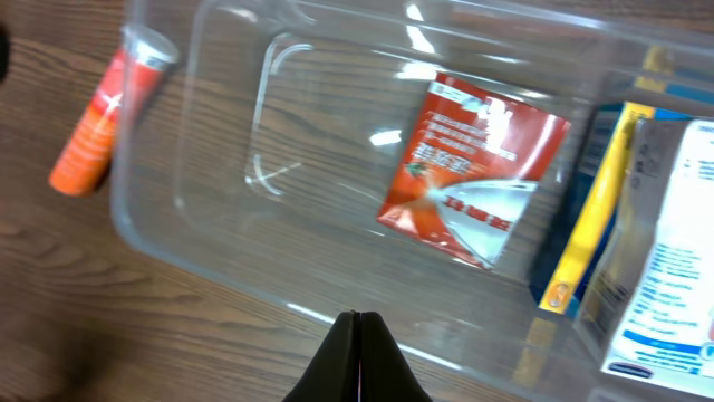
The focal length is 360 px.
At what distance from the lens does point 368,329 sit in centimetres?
8.0

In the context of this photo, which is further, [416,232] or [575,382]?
[575,382]

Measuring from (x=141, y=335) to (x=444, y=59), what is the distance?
12.87 inches

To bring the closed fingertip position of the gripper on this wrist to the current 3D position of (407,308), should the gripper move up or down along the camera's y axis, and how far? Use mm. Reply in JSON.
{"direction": "down", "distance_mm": 41}

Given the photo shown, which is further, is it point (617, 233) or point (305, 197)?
point (305, 197)

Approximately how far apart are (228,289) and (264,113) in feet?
0.455

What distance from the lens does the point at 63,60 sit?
277 mm

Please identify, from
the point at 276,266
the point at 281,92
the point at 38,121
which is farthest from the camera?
the point at 38,121

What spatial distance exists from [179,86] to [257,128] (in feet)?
0.221

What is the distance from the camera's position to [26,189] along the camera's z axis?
1.018 feet

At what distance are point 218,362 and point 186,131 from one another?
0.188 metres

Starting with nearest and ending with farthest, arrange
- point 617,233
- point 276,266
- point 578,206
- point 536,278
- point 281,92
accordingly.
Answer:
point 617,233, point 578,206, point 536,278, point 281,92, point 276,266

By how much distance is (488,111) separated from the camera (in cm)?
18.3

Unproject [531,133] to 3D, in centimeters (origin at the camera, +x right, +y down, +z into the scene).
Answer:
(8.9, -3.3, 18.0)

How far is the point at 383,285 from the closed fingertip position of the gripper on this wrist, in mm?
160

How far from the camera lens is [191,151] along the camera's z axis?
0.266 metres

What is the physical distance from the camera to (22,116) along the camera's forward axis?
0.970 ft

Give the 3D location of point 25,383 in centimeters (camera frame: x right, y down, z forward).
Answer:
(-32.7, 18.3, 35.8)

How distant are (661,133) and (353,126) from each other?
0.509ft

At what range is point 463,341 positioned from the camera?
24.6 cm

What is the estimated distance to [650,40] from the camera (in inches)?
7.48

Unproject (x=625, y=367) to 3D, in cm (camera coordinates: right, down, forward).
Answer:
(11.5, 7.2, 15.2)

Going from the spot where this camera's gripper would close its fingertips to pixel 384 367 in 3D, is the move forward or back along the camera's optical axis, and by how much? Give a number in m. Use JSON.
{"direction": "back", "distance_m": 0.031}

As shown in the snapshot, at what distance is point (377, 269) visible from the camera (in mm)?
250

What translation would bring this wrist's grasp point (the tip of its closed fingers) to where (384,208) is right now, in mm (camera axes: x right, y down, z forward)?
(17, -30, 110)

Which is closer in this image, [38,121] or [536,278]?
[536,278]

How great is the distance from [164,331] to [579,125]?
343 mm
